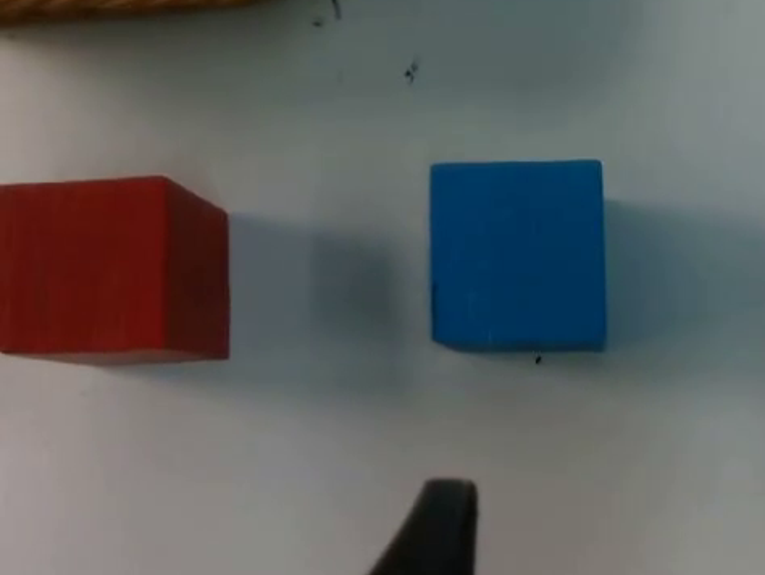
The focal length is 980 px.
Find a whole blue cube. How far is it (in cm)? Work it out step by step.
Location: (518, 236)
Edges: (431, 255), (604, 255)
Span in the image = 604 - 431 = 173 px
Physical span ≈ 4.9 cm
Distance from the camera = focal length × physical span / span in the image = 980 × 4.9 / 173 = 27.8 cm
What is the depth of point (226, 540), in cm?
32.0
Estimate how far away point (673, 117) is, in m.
0.329
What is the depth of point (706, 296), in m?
0.319
